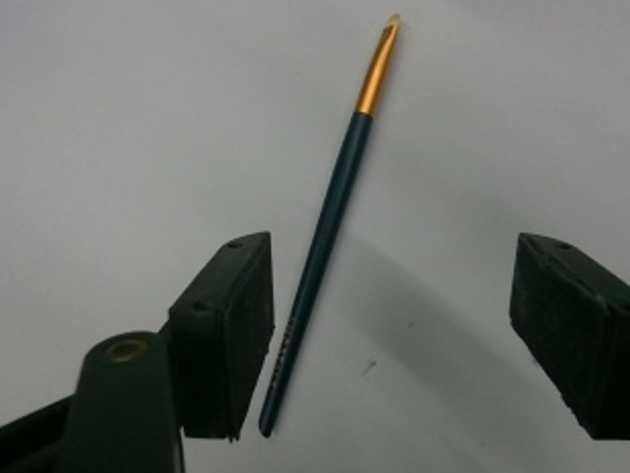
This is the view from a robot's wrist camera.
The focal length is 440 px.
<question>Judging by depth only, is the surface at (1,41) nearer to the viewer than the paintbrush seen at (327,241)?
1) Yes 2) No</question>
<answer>2</answer>
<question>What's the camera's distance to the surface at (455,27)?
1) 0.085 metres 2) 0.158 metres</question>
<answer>2</answer>
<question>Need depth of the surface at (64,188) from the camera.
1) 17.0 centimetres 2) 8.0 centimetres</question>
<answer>1</answer>
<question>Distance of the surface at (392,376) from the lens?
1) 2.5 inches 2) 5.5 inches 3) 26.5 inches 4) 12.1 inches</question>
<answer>2</answer>
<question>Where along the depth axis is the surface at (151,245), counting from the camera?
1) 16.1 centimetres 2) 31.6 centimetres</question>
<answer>1</answer>
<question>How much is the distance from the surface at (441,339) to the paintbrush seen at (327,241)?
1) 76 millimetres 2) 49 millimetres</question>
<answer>2</answer>
